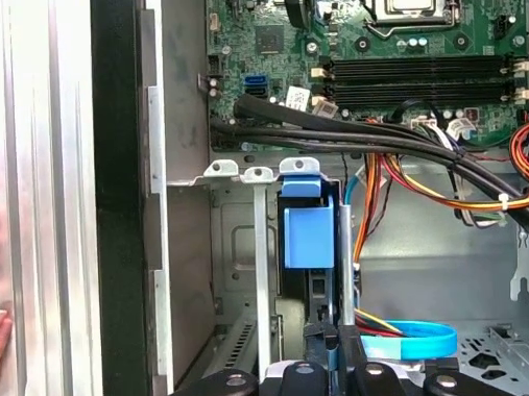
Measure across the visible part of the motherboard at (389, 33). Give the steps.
Real span ≈ 24.6 cm
Opposite edges: (208, 33), (527, 33)
Span in pixels = 527 - 208 = 319 px
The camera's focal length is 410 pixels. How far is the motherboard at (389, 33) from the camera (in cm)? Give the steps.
Distance = focal length * real span / span in pixels = 410 * 24.6 / 319 = 31.6 cm
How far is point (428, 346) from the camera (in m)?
0.191
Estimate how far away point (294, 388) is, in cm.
10.0
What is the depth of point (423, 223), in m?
0.334
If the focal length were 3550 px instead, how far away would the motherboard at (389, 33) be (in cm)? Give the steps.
Distance = focal length * real span / span in pixels = 3550 * 24.6 / 319 = 273.8 cm
